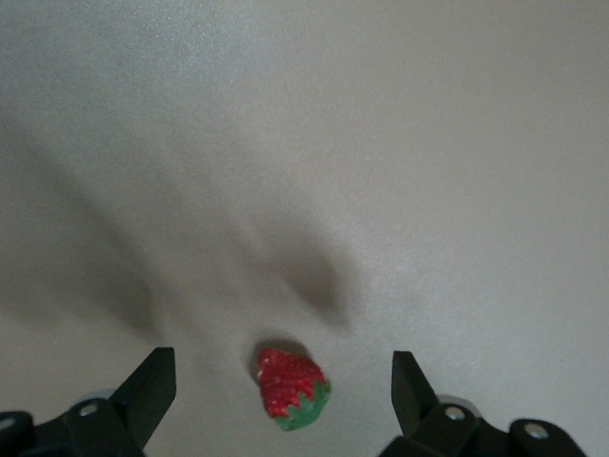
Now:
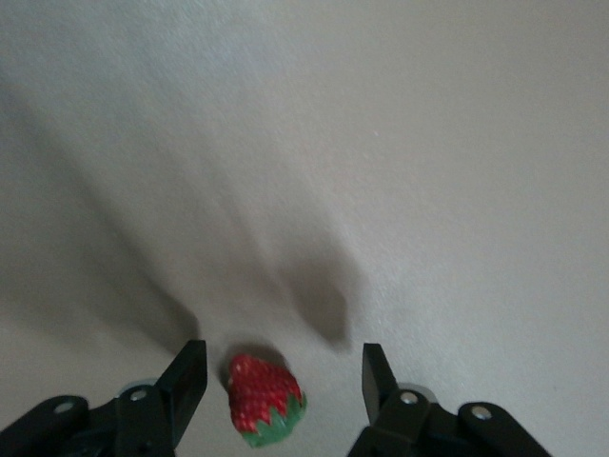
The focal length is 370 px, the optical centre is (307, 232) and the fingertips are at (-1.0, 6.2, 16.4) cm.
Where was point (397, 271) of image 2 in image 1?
[404, 261]
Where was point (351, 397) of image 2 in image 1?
[371, 381]
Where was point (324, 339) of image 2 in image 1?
[333, 328]
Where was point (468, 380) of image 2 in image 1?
[479, 358]
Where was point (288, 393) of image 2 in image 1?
[313, 380]
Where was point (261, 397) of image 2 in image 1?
[289, 385]
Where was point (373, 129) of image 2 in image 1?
[370, 131]
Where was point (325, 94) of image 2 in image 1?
[321, 102]
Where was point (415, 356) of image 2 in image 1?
[427, 339]
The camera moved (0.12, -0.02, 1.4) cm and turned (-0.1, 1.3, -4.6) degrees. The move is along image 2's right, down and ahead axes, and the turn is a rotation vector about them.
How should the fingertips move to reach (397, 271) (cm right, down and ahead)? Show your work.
In image 1: (404, 261)
Lens distortion: small
Without the rotation = (404, 261) rotated by (0.1, -1.3, 4.6) degrees = (392, 267)
Shift in x = 392 - 397 = -5 px, too small to triangulate
Estimated depth: about 16.2 cm
Right of the camera = (x - centre x) * depth / focal length = (397 - 307) * 16.2 / 370 = 3.9 cm
Down from the camera = (y - centre y) * depth / focal length = (271 - 232) * 16.2 / 370 = 1.7 cm
From the fingertips = (right, down, depth) - fingertips = (3.9, 1.7, 16.2) - (-1.0, 6.2, 16.4) = (4.9, -4.5, -0.2) cm
Would the fingertips close on that exact spot? no
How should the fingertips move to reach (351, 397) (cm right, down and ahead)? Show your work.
In image 1: (371, 381)
Lens distortion: small
Without the rotation = (371, 381) rotated by (0.1, -1.3, 4.6) degrees = (350, 384)
Shift in y = 384 - 397 = -13 px
Pixels from centre = 384 - 232 = 152 px
Depth = (focal length * move down - pixels from centre * move ahead) / shift = (370 * (-0.02) - 152 * 1.4) / (-13) = (-7.4 - 212.8) / (-13) = -220.2 / (-13) = 16.9 cm
Right of the camera = (x - centre x) * depth / focal length = (351 - 307) * 16.9 / 370 = 2.0 cm
Down from the camera = (y - centre y) * depth / focal length = (397 - 232) * 16.9 / 370 = 7.5 cm
From the fingertips = (right, down, depth) - fingertips = (2.0, 7.5, 16.9) - (-1.0, 6.2, 16.4) = (3.0, 1.3, 0.5) cm
Would the fingertips close on that exact spot? maybe
